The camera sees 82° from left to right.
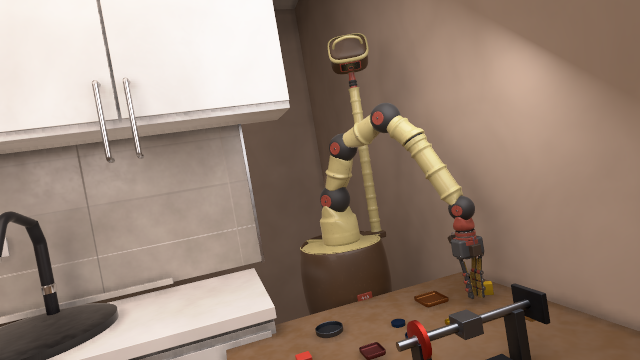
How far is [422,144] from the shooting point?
1.245 metres

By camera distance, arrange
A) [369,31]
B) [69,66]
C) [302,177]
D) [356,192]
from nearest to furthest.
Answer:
[69,66], [369,31], [356,192], [302,177]

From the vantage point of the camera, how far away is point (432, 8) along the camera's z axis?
1442 millimetres

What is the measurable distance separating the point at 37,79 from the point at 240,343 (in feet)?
3.807

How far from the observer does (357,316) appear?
1274 mm

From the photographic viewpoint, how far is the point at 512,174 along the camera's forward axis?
3.948ft

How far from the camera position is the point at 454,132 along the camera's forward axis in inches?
56.81

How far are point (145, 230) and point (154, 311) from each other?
0.429 metres

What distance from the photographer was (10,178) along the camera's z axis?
1533 millimetres

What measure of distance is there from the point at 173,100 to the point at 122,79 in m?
0.191

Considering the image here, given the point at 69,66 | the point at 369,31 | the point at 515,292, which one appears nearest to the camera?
the point at 515,292

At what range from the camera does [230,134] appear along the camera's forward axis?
1.788 metres

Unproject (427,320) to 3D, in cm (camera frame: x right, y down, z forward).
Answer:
(33.6, 43.9, 115.6)

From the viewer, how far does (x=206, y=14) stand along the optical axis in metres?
1.477

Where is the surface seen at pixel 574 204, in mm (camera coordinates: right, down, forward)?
(697, 67, 1014)

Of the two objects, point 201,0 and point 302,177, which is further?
point 302,177

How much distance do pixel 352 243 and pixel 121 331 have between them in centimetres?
87.3

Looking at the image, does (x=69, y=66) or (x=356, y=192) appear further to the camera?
(x=356, y=192)

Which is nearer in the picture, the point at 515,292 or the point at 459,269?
the point at 515,292

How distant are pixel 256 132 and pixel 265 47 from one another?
155.0 cm

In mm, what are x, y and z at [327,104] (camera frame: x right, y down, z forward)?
(56, -567, 2781)

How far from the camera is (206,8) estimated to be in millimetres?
1477

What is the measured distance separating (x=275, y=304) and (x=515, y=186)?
7.729 feet
